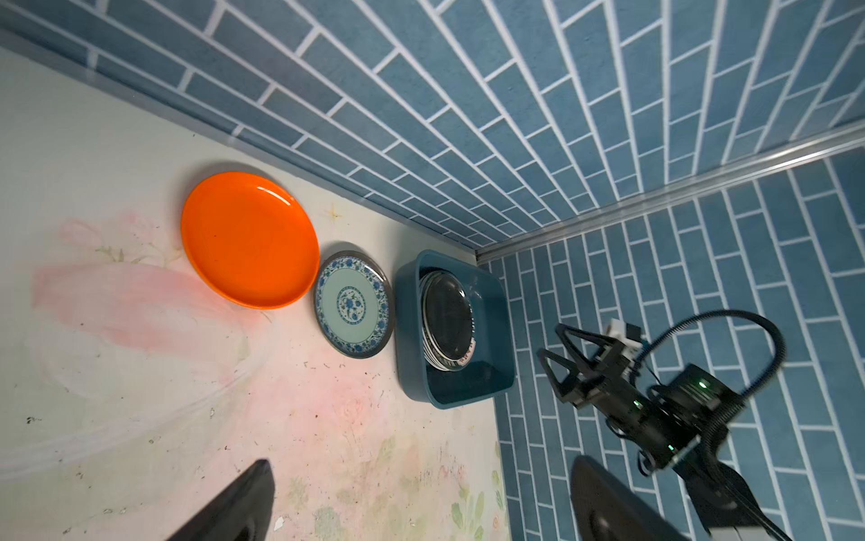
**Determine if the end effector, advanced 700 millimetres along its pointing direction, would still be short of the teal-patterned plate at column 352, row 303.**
No

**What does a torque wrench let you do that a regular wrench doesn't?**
It lets you tighten a fastener to a specific torque.

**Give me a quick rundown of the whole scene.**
A worn, pale work surface with pinkish stains holds an orange plate, a plate with a blue floral pattern, and a blue-teal bin with a stack of dishes in it. Blue brick-pattern walls meet in a corner behind it. A black robot arm with a gripper and a looping cable reaches in from the right.

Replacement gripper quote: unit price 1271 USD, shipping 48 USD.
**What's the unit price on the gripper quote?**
The unit price is 1271 USD.

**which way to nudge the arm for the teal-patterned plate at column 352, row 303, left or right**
Left

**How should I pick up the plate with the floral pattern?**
Grip it gently by the rim and keep it level, since it could chip or break if dropped.

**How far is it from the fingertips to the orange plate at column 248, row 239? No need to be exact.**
Around 345 millimetres

